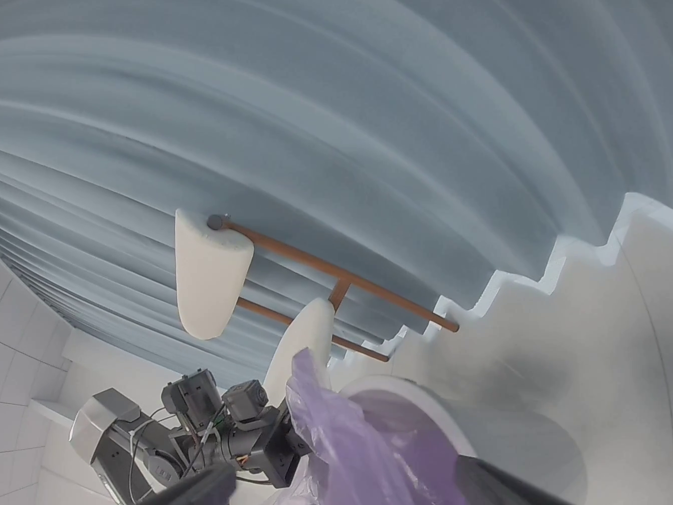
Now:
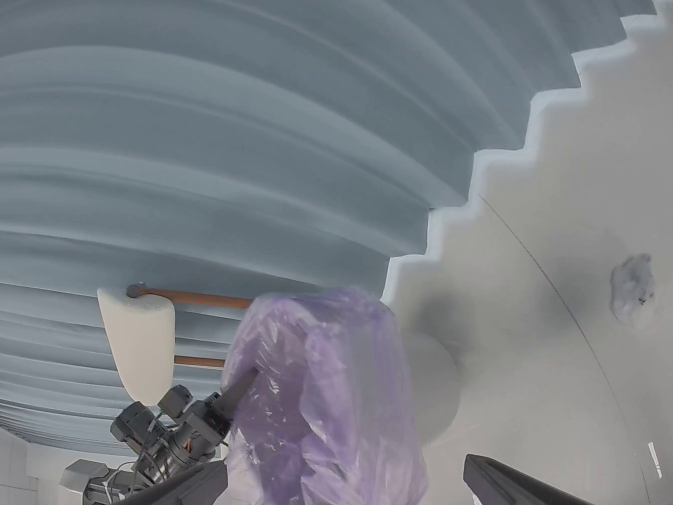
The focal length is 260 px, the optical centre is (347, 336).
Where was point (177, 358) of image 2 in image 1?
[241, 301]
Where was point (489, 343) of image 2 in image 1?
[575, 406]
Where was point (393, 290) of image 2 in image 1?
[489, 306]
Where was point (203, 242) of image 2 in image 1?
[306, 191]
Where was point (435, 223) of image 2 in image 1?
[559, 253]
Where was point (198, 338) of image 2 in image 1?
[268, 287]
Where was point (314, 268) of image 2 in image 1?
[415, 255]
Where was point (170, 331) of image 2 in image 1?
[242, 273]
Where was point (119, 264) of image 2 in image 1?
[207, 188]
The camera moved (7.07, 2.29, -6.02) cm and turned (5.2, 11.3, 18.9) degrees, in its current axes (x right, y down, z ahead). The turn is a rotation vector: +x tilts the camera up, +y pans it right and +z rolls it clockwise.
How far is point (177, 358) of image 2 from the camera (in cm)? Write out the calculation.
Same point in image 1: (241, 301)
Lens distortion: too large to triangulate
Depth by eye ≈ 72.4 cm
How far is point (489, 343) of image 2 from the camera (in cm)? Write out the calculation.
Same point in image 1: (575, 406)
Lens distortion: too large to triangulate
Depth by eye ≈ 52.1 cm
